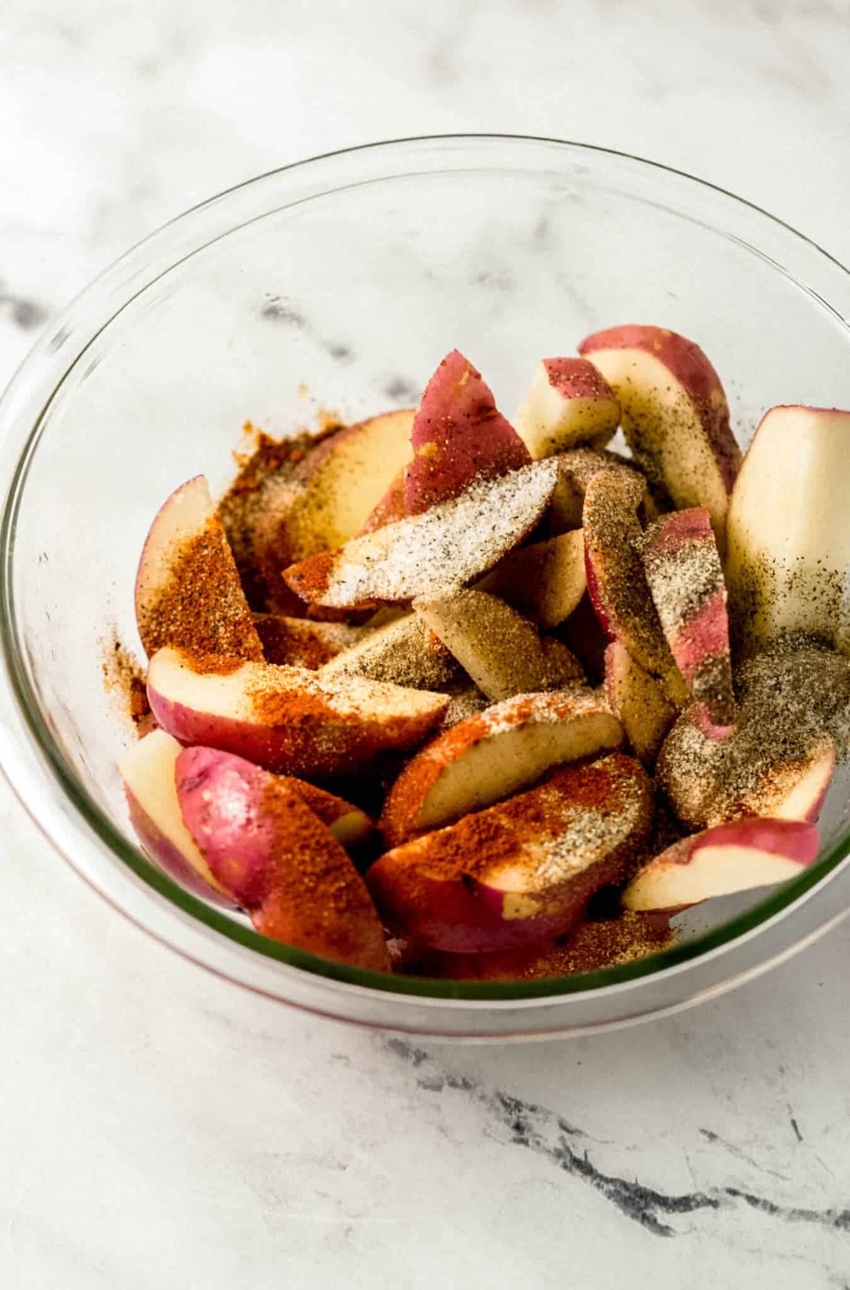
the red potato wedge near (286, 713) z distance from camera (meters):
0.476
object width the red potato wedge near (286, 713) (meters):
0.025
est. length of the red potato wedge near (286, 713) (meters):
0.068
